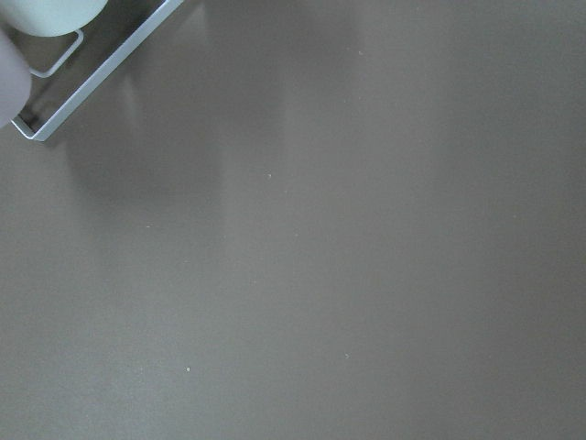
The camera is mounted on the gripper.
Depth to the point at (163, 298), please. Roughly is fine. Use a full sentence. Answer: From the lens, the point at (163, 298) is about 13 inches away.
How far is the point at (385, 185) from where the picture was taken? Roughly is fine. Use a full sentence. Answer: From where the picture was taken, the point at (385, 185) is about 13 inches away.
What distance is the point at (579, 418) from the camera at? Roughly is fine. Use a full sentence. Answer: Seen from the camera, the point at (579, 418) lies at a depth of 13 inches.
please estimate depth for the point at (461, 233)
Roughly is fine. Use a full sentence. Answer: The distance between the camera and the point at (461, 233) comes out to 13 inches.
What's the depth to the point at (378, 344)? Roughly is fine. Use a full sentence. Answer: Along the camera's viewing axis, the point at (378, 344) is 13 inches out.
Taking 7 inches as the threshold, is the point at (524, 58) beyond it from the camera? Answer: yes
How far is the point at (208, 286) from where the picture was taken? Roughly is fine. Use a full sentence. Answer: The z-distance from the camera to the point at (208, 286) is 13 inches.
